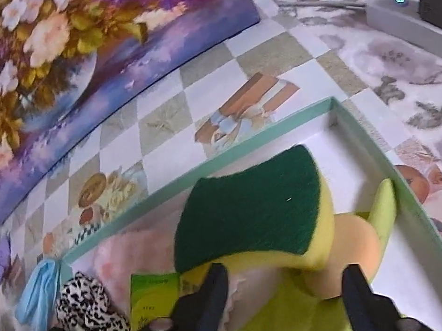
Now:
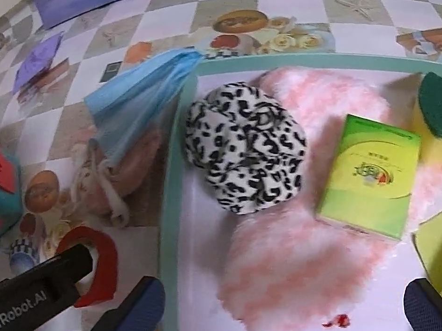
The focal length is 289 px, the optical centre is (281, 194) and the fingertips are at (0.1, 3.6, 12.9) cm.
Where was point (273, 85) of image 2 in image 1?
[94, 267]
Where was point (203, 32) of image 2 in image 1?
[74, 211]
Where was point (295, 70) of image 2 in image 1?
[103, 245]
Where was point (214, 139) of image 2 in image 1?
[67, 327]
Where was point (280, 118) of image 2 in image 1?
[92, 299]
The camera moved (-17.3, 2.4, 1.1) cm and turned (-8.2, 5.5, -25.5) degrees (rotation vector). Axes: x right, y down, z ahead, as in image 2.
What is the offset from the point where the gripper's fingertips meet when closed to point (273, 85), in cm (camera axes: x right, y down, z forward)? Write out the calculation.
Same point in image 1: (94, 267)
Lens distortion: too large to triangulate
Estimated depth: about 17.0 cm
Right of the camera: about -0.5 cm
Down from the camera: about -6.7 cm
Offset = (right, down, depth) - fingertips = (-0.5, -6.7, 17.0) - (0.1, 3.6, 12.9) = (-0.6, -10.3, 4.1) cm
Would closing now pinch that exact spot? no
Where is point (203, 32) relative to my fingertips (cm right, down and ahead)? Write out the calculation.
Same point in image 1: (74, 211)
Lens distortion: too large to triangulate
Estimated depth: about 23.6 cm
Right of the camera: about -7.4 cm
Down from the camera: about -15.5 cm
Offset = (right, down, depth) - fingertips = (-7.4, -15.5, 23.6) - (0.1, 3.6, 12.9) = (-7.5, -19.1, 10.7) cm
Would closing now pinch that exact spot? no
